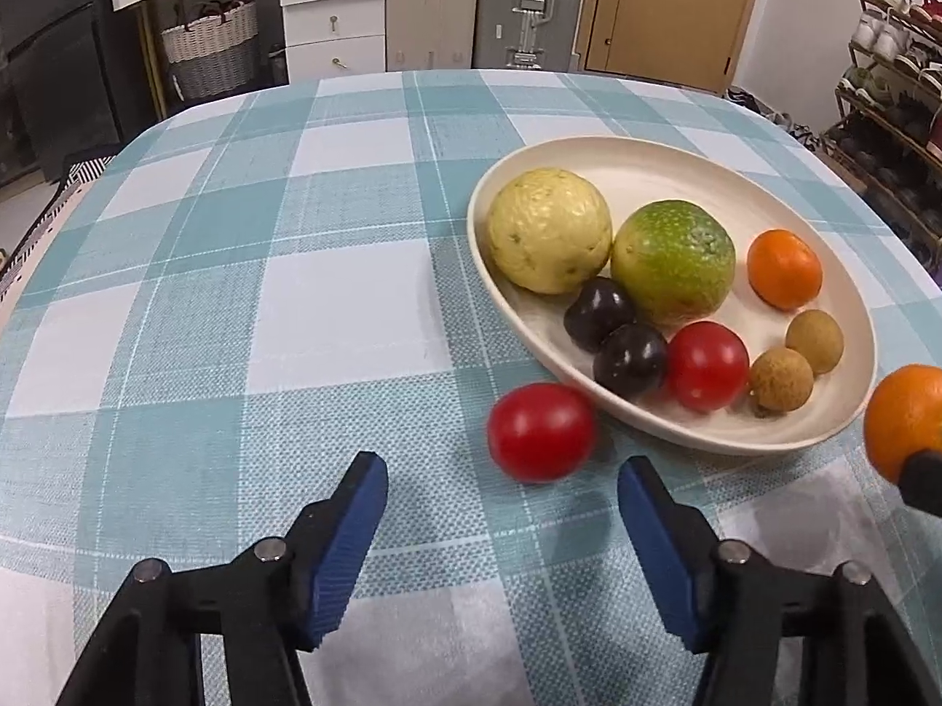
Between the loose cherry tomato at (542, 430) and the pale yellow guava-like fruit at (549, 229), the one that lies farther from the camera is the pale yellow guava-like fruit.
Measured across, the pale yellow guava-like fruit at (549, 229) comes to 0.047 meters.
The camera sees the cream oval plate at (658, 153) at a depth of 0.238 meters.
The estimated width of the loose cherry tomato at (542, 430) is 0.030 meters.
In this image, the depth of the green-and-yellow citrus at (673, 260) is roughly 0.139 meters.
